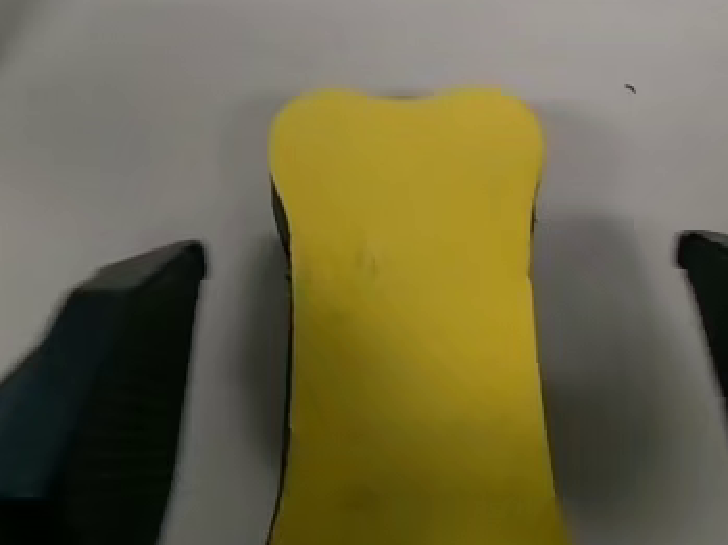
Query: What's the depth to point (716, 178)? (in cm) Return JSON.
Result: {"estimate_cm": 12.5}
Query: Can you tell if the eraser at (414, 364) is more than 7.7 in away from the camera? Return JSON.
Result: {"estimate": false}
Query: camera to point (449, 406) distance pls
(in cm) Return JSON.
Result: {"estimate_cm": 9.5}
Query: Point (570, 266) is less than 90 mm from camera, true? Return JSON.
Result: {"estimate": false}
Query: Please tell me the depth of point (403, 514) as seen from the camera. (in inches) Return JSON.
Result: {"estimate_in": 3.6}
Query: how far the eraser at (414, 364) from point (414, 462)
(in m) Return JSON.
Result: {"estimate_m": 0.011}
